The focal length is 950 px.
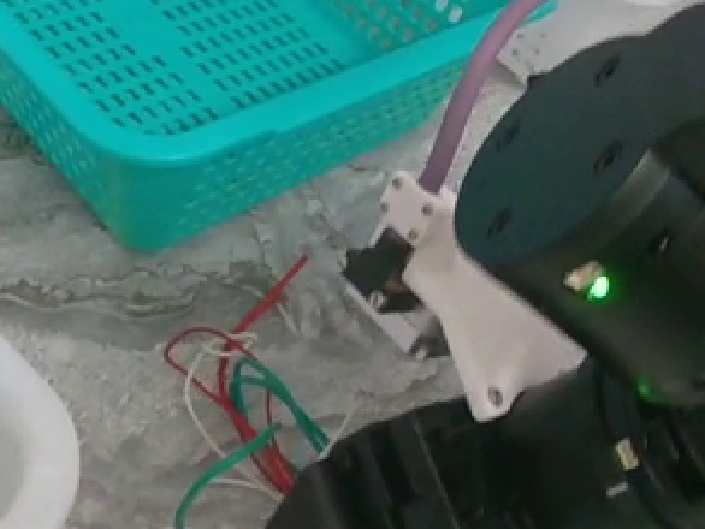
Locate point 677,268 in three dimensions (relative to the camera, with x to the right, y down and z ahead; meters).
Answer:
(0.062, 0.001, 0.178)

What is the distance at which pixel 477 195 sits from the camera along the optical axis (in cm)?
20.7

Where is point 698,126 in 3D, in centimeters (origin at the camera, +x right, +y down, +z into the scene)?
(6.0, -2.4, 16.3)

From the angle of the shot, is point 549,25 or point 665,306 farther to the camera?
point 549,25

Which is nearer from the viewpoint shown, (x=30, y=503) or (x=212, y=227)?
(x=30, y=503)

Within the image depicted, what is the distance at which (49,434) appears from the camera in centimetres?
25.4

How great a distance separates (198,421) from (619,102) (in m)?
0.251

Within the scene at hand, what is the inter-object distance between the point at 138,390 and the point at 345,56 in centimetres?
25.1

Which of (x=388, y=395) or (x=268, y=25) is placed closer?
(x=388, y=395)

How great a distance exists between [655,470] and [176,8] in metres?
0.412

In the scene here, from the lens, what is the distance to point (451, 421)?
26.3 centimetres

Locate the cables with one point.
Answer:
[224,424]

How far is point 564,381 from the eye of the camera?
0.258 m

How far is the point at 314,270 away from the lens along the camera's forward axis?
45.0cm

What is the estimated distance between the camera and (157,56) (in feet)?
1.694

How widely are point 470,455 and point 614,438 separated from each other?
1.70 inches

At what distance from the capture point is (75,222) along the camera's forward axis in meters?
0.437

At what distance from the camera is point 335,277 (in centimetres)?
45.0
